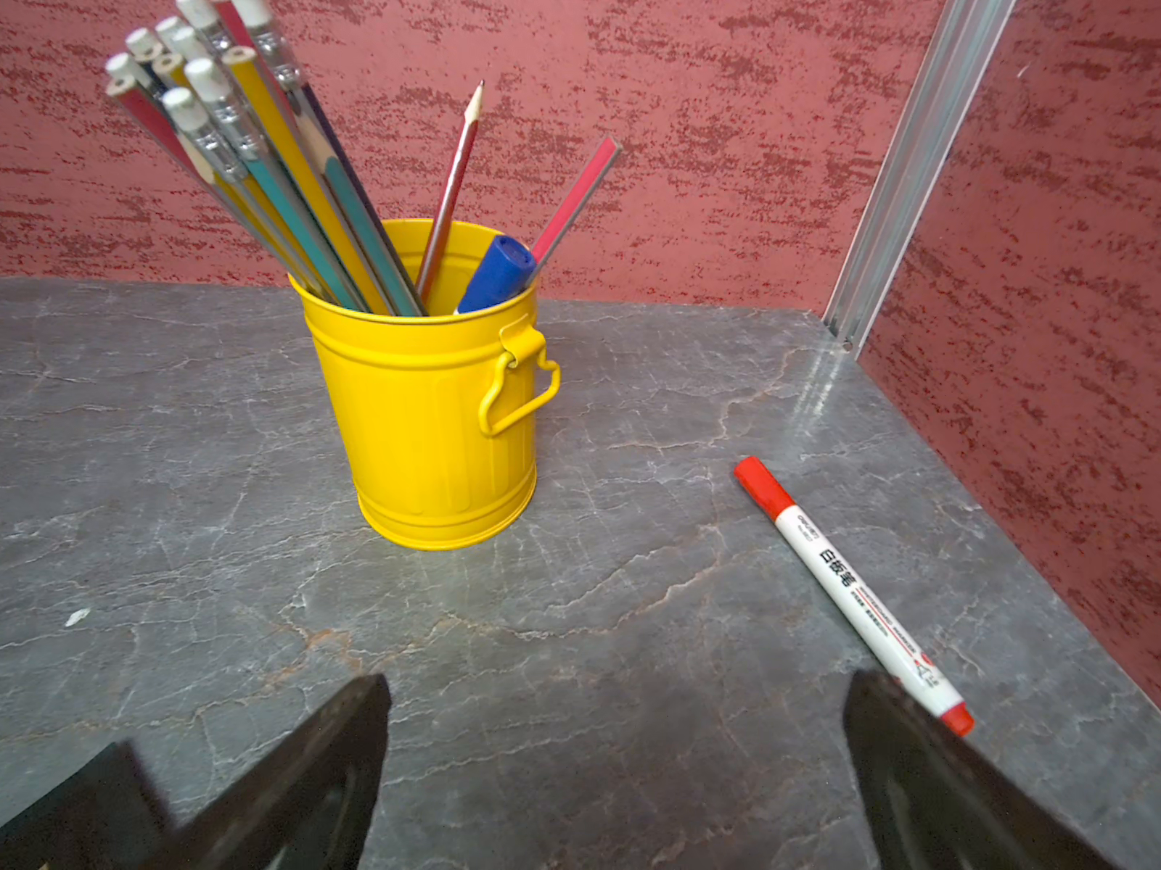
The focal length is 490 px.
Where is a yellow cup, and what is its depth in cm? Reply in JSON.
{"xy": [428, 382], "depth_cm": 17.8}
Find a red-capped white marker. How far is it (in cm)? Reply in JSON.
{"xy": [883, 632], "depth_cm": 21.0}
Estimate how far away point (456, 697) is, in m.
0.186
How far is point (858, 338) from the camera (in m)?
0.498
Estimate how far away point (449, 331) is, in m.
0.169
